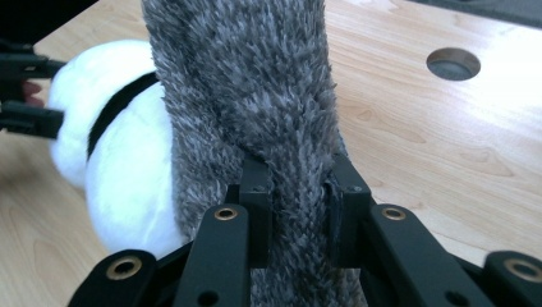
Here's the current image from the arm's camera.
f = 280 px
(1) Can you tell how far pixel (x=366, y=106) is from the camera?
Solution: ~10.9 in
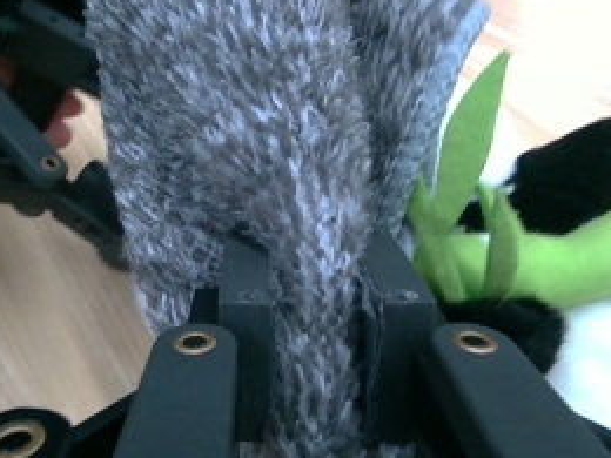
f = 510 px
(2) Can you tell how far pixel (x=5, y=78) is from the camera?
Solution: ~6.8 in
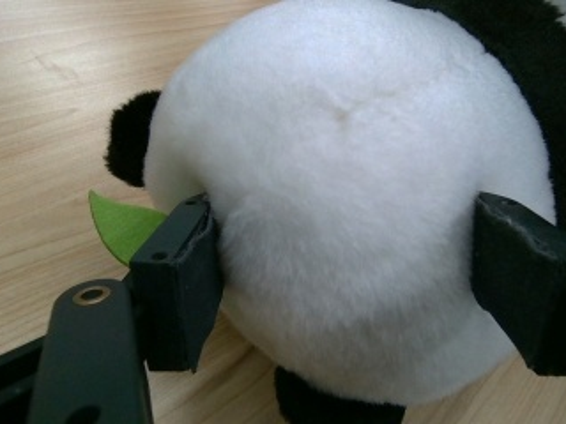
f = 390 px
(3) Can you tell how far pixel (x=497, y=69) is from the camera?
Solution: ~4.5 in
